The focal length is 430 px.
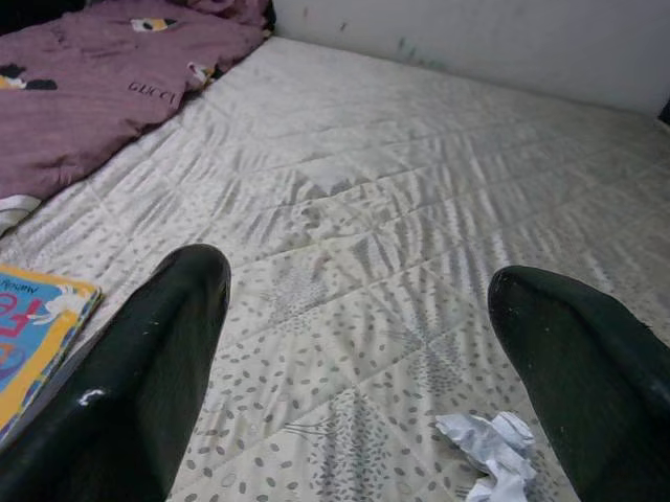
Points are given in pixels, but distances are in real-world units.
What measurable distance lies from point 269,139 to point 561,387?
0.721m

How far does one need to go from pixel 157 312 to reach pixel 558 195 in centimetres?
83.2

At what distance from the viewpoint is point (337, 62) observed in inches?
45.72

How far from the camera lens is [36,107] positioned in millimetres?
649

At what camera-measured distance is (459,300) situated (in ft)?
1.628

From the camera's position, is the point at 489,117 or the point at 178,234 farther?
the point at 489,117

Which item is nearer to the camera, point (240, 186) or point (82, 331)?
point (82, 331)

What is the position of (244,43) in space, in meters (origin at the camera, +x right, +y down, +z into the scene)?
(-0.236, -0.527, 1.066)

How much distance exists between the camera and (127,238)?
1.603 ft

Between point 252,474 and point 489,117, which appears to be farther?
point 489,117

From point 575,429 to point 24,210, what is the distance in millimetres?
574

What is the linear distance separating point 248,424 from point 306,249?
9.28 inches

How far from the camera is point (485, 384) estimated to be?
0.409 m

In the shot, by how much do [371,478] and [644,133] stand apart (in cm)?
126.9

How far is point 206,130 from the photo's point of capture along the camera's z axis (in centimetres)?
73.1

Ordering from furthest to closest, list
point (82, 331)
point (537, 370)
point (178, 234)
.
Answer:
point (178, 234) > point (82, 331) > point (537, 370)

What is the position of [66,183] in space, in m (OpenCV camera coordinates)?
(-0.347, -0.088, 0.539)

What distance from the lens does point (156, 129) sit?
0.703 meters

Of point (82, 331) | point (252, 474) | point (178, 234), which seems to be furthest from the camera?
point (178, 234)

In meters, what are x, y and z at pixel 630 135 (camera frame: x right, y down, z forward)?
(0.779, -0.311, 1.122)

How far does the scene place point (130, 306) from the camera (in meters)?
0.070

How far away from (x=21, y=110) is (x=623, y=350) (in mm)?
806

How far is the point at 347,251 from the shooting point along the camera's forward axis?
21.12 inches
